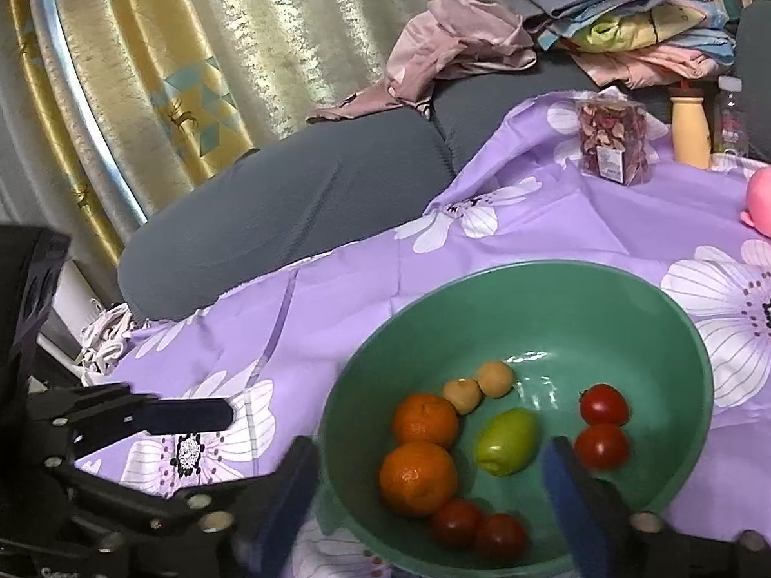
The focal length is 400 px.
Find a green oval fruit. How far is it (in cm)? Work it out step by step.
Position in the image: (507, 442)
Opposite edges: (506, 411), (506, 475)
Size in pixels = 475 - 411 = 64 px
Real size ≈ 3.9 cm
Depth = focal length · real size / size in pixels = 400 · 3.9 / 64 = 24.4 cm
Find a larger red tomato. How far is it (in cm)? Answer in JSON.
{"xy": [603, 404], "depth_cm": 22.0}
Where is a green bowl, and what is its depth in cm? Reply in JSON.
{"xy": [571, 325], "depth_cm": 26.2}
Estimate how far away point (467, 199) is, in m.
0.591
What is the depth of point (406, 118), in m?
0.583
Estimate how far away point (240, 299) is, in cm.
60.1
